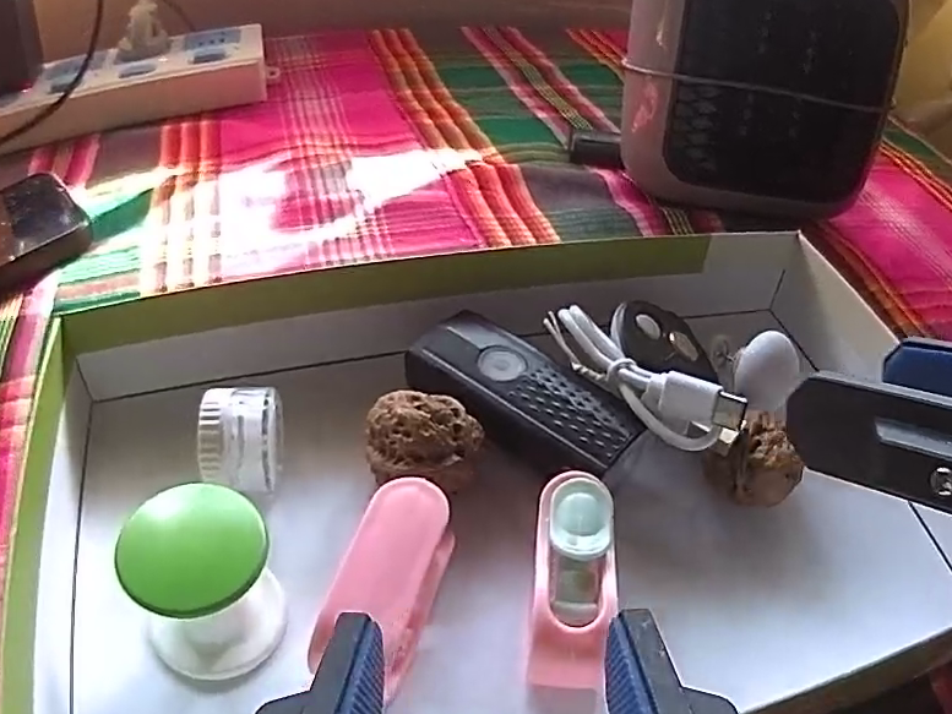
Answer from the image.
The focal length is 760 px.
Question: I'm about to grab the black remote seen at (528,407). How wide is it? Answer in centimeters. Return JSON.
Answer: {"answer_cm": 2.7}

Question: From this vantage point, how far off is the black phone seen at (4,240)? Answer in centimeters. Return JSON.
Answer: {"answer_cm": 25.2}

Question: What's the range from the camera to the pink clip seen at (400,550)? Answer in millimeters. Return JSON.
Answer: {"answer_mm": 158}

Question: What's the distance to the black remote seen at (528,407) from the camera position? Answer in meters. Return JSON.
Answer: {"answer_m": 0.192}

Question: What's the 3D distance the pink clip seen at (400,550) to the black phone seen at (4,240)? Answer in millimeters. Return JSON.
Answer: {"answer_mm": 226}

